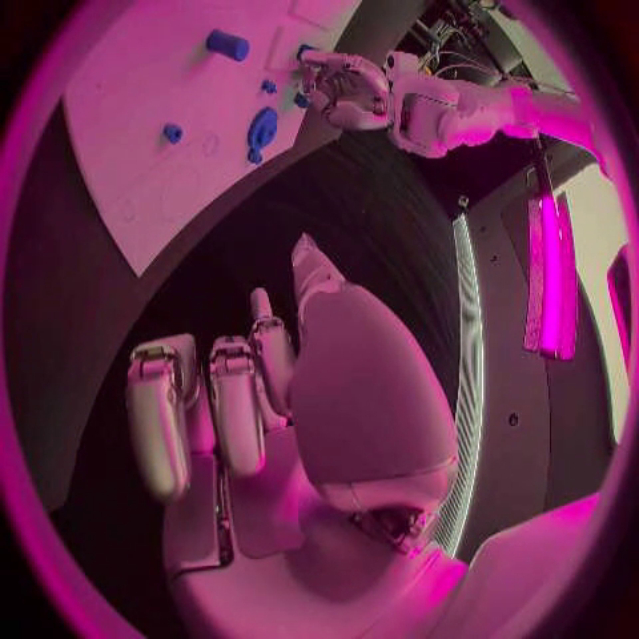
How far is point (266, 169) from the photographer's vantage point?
0.362 m

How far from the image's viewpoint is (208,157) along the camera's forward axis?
17.3cm

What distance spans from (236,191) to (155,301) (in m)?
0.231

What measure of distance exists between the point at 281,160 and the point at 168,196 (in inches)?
13.09

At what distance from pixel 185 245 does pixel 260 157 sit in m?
0.178

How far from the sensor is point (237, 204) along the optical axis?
35.1 centimetres

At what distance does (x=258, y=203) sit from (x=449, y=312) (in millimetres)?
1565

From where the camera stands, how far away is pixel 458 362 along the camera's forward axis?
1.200 metres

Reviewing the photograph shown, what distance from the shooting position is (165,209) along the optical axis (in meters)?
0.159

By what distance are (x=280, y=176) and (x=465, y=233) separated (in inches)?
103.88

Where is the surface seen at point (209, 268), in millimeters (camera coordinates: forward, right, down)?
(313, -207, -81)

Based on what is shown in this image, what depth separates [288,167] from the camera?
1.501ft

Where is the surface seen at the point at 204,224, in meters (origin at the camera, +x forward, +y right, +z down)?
(0.279, -0.205, -0.142)

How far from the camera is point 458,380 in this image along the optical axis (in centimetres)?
115.0

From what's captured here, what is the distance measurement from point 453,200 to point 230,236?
314.1 cm

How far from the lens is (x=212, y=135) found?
0.152 meters

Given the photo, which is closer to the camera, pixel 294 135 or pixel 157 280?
pixel 157 280

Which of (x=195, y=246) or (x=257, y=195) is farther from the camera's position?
(x=257, y=195)

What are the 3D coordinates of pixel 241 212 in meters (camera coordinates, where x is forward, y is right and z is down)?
(0.363, -0.167, -0.196)

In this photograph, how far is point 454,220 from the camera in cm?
207.8
